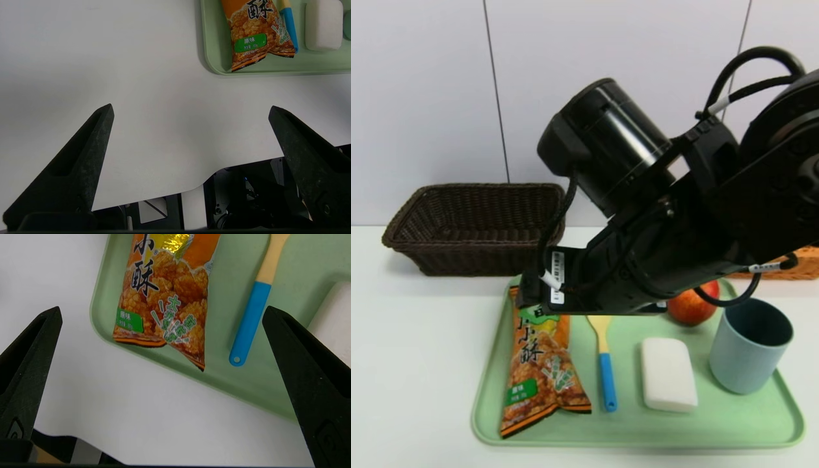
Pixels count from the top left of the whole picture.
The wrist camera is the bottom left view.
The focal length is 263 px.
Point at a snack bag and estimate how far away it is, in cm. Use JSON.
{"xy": [167, 279], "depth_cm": 21.1}
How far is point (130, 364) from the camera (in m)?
0.295
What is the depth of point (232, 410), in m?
0.260
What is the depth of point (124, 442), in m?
0.312
